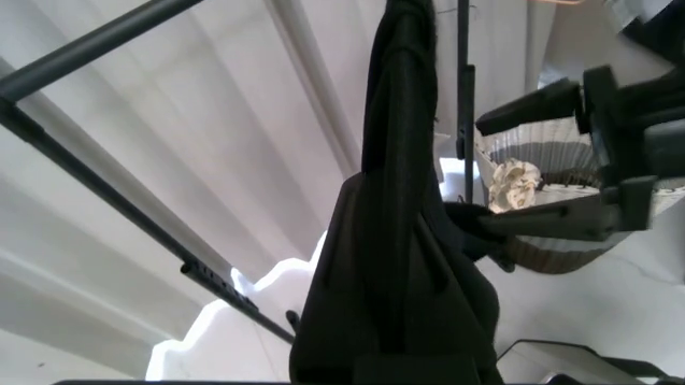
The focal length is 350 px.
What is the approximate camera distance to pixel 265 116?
103.7 centimetres

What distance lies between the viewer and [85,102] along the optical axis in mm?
788

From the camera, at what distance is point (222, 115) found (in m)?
0.970

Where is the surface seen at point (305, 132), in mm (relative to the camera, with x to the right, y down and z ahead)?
(-119, -195, 1146)

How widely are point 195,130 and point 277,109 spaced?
24.1cm

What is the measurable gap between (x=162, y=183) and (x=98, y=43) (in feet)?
2.657

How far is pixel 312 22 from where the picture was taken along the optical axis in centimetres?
93.8

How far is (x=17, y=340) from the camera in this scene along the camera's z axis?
3.355 ft

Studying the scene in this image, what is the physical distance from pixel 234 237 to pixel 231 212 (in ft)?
0.405

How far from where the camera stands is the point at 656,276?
3.547ft

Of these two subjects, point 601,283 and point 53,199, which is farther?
point 601,283

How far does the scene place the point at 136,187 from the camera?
97.4cm

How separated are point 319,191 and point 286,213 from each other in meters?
0.150

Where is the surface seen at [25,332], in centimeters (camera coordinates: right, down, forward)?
(-94.0, 41.7, 102.5)

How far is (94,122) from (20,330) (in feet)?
2.289

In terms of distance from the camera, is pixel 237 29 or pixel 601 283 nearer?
pixel 237 29

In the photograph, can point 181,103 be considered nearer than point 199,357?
Yes

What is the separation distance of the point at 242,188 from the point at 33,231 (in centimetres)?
54.8

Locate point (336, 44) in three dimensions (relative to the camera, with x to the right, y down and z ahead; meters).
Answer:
(-0.019, -0.428, 1.013)

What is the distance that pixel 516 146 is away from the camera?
1.145 metres

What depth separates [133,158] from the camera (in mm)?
924
